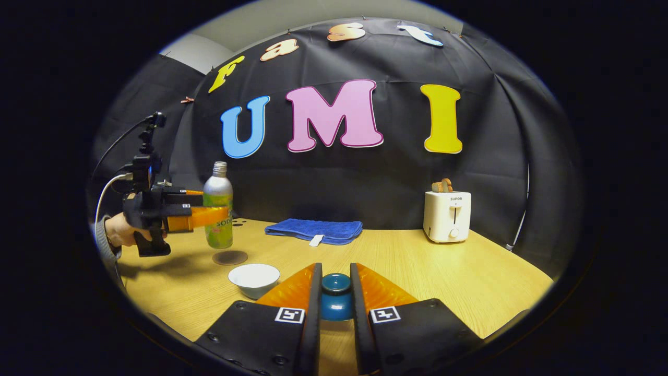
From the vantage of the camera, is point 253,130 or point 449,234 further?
point 253,130

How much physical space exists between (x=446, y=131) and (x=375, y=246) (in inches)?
20.14

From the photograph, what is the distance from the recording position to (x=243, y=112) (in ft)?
2.334

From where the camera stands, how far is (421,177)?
1.808ft

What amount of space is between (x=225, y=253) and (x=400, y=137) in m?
0.714

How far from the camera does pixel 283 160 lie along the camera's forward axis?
703 mm

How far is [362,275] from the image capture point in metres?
0.116

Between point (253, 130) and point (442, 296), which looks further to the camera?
point (253, 130)

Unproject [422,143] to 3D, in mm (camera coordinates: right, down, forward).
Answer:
(310, -199, 515)

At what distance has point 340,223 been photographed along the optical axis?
2.219 ft

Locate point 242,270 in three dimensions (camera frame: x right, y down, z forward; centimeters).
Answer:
(-15.2, 14.5, 21.4)

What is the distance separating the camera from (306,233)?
0.584m

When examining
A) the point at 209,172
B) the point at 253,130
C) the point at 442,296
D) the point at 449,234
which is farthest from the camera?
the point at 209,172

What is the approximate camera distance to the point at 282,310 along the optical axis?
6.1 cm

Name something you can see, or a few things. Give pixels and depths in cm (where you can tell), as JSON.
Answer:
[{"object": "white toaster", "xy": [448, 215], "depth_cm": 36.6}, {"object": "folded blue towel", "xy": [313, 230], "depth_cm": 61.2}, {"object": "round brown coaster", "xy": [230, 257], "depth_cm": 35.5}, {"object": "blue teacup lid", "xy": [335, 297], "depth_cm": 9.7}, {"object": "white teacup", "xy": [254, 278]}, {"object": "wooden table", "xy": [443, 271], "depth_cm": 24.7}]

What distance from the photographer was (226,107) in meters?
0.742

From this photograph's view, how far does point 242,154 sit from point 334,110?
524 millimetres

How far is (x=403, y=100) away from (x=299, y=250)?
0.685m
